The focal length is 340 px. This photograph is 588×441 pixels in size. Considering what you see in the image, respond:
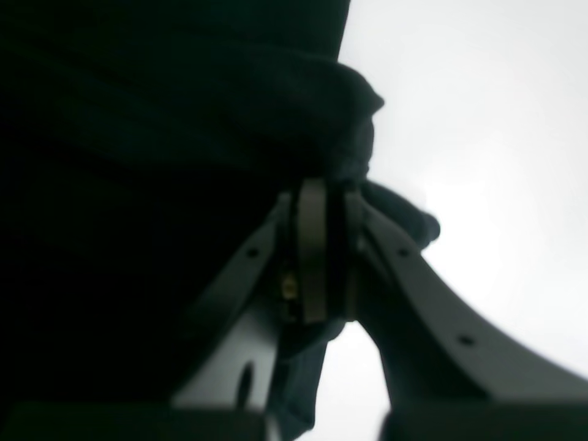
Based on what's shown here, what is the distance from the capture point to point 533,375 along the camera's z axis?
45mm

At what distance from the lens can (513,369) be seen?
46 millimetres

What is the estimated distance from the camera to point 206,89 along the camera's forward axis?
15.8cm

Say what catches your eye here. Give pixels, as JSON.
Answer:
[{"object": "cloth", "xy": [341, 116]}]

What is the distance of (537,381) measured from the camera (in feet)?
0.14
